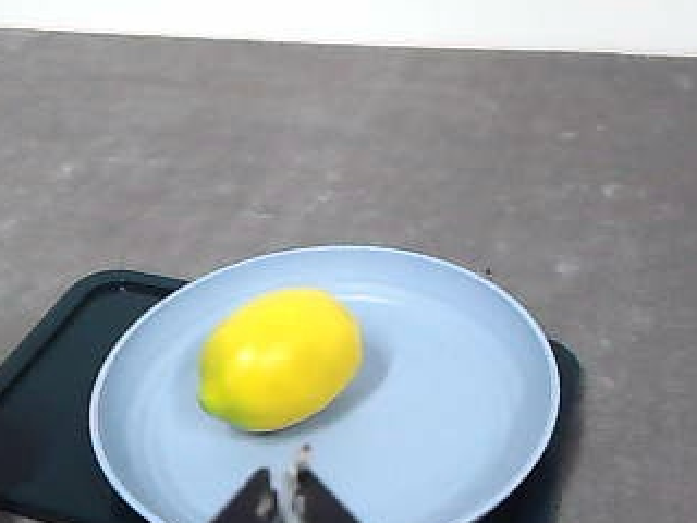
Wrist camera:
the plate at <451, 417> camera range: 0.424 m.
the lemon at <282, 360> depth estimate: 0.396 m.
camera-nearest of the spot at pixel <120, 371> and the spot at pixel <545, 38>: The spot at pixel <120, 371>.
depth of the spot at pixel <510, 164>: 0.621 m.
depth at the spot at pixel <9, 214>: 0.606 m.
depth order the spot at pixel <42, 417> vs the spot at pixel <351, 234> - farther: The spot at pixel <351, 234>.
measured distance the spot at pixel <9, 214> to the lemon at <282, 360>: 0.288 m.
